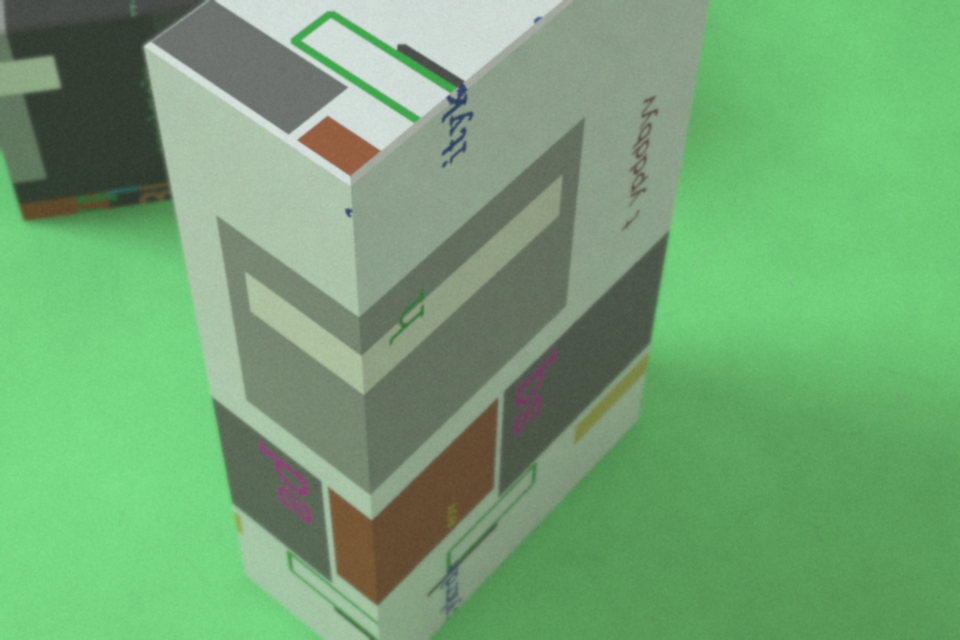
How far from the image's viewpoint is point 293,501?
331 mm

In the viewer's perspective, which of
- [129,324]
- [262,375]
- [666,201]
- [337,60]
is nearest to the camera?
[337,60]

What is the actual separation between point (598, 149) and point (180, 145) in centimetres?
7.6

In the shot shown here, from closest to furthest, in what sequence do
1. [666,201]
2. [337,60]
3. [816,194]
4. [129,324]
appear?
[337,60] → [666,201] → [129,324] → [816,194]

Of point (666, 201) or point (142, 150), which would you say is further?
point (142, 150)

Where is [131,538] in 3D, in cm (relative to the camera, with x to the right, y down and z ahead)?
(-8.0, 5.0, 38.9)

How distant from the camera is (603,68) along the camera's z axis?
28.1 cm

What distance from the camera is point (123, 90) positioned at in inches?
16.33

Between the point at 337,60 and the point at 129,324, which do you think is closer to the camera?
the point at 337,60

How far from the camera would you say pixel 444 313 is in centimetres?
28.5

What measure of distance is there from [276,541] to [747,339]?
139mm

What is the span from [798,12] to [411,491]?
24.4cm

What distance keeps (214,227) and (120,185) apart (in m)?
0.17

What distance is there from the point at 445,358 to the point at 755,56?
0.23m

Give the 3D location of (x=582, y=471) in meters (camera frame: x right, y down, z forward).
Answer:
(0.024, 0.036, 0.398)

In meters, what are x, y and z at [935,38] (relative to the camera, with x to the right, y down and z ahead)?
(0.133, -0.082, 0.494)

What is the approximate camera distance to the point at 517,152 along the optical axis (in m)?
0.27

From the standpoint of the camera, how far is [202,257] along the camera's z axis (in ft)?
0.94

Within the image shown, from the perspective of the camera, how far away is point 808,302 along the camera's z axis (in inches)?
17.10

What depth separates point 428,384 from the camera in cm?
29.6

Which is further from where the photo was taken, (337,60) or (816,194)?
(816,194)

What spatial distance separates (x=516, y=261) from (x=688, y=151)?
179 millimetres

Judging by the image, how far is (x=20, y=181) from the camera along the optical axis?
43.2cm
